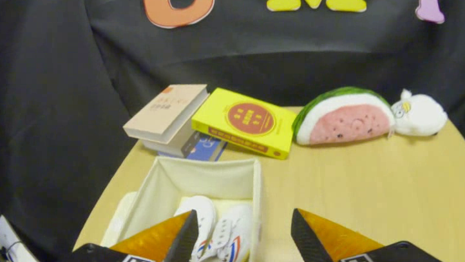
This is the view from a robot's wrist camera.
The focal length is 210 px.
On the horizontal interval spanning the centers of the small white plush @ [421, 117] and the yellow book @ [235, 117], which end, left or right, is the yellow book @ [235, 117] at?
left
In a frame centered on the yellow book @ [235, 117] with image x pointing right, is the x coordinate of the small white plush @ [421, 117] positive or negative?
positive
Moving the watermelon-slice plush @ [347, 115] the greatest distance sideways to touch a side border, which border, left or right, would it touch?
left
